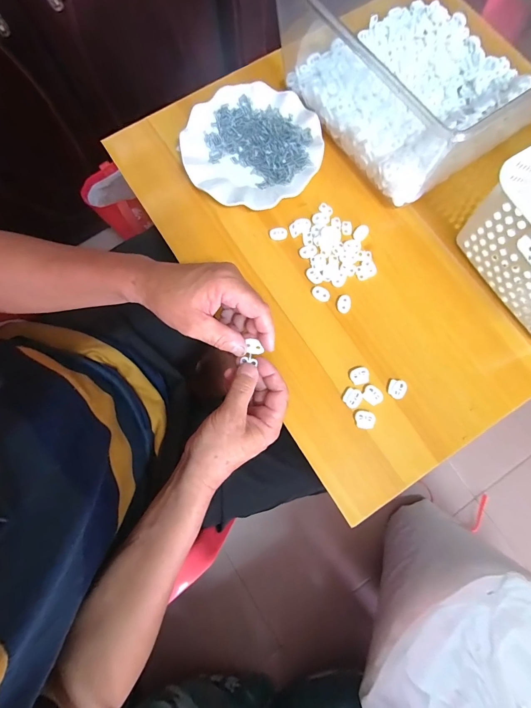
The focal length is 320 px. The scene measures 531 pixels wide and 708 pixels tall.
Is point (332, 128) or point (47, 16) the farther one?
point (47, 16)

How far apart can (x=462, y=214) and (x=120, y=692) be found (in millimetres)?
629

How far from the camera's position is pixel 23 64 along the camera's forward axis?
23.65 inches

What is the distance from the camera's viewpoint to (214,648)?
711 millimetres

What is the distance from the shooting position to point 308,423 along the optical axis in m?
0.376

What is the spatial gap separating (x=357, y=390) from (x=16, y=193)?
30.90 inches

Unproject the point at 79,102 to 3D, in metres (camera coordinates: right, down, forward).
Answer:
(-0.410, -0.555, 0.714)

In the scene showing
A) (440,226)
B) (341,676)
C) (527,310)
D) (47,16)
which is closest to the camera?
(527,310)

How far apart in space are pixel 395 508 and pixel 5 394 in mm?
833

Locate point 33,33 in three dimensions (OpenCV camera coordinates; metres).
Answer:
(-0.407, -0.562, 0.567)

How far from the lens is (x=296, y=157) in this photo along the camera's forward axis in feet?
1.399

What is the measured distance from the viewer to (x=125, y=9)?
1.955 feet

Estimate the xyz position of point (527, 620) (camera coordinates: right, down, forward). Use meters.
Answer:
(0.271, 0.276, 0.335)

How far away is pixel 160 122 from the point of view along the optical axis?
0.456 metres

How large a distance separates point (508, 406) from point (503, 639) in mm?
238

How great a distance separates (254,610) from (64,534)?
69.2 cm

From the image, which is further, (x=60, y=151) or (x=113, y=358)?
(x=60, y=151)

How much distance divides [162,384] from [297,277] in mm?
238

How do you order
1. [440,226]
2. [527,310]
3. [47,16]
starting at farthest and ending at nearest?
[47,16] > [440,226] > [527,310]

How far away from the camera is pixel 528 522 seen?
93.0 cm

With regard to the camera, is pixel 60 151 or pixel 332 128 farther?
pixel 60 151

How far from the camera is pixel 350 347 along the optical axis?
0.391m

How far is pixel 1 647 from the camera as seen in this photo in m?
0.184
